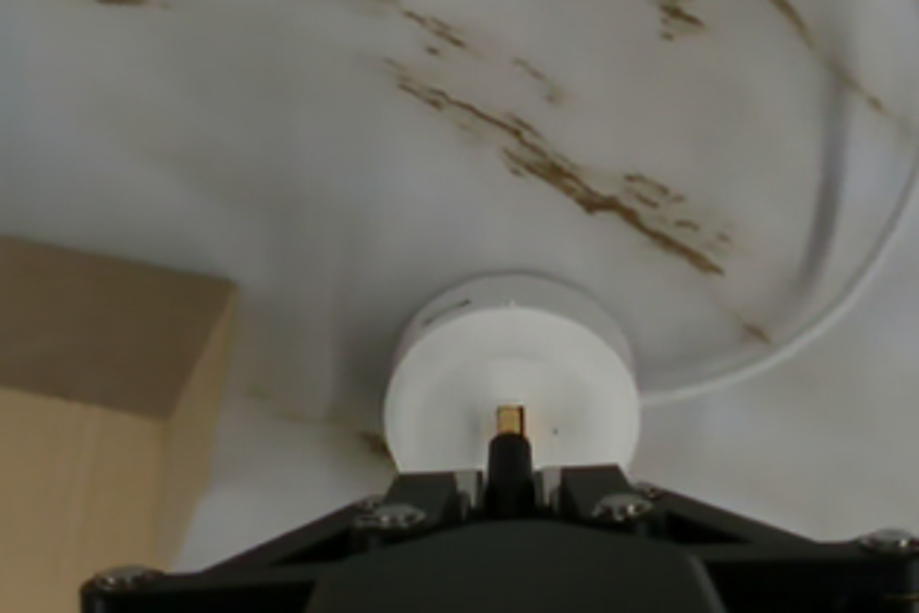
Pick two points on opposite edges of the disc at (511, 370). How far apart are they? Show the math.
Physical span ≈ 5.5 cm
Opposite edges: (390, 373), (630, 368)
Apparent span = √((630 - 390)² + (373 - 368)²) = 240 px
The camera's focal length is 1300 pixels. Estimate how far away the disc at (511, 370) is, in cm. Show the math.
Depth = focal length × physical span / apparent span = 1300 × 5.5 / 240 = 29.8 cm
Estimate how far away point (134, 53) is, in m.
0.290
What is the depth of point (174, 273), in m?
0.307
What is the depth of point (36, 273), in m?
0.296
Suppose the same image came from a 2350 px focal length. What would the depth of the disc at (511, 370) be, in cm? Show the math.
Depth = focal length × physical span / apparent span = 2350 × 5.5 / 240 = 53.9 cm
